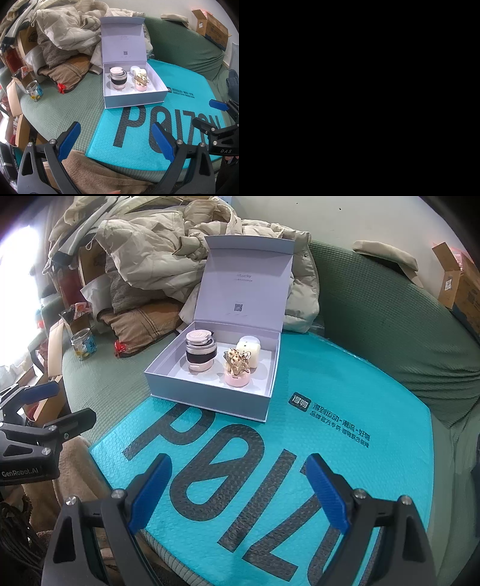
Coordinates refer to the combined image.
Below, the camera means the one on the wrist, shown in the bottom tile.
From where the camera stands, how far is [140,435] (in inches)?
10.74

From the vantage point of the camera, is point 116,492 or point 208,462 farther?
point 208,462

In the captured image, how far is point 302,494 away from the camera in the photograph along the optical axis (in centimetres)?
22.9

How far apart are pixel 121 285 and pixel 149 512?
0.58m

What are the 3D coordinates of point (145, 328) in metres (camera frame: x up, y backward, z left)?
(0.205, -0.435, 0.253)

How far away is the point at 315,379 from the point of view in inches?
15.20

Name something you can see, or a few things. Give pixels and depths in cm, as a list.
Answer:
- figurine [237,364]: 32.0 cm
- teal mailer [270,450]: 27.4 cm

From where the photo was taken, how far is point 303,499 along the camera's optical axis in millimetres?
224

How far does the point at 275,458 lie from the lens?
266 millimetres

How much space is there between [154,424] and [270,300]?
366mm

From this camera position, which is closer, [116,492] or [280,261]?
[116,492]

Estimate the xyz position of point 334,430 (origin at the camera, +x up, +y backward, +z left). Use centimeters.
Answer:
(-4.8, -30.1, -17.6)

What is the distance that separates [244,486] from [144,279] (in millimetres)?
517

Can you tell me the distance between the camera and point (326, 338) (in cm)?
53.2

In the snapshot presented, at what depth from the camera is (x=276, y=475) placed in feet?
0.82

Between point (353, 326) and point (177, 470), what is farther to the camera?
point (353, 326)

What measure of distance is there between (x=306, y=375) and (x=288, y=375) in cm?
4.2

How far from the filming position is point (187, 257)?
1.267ft
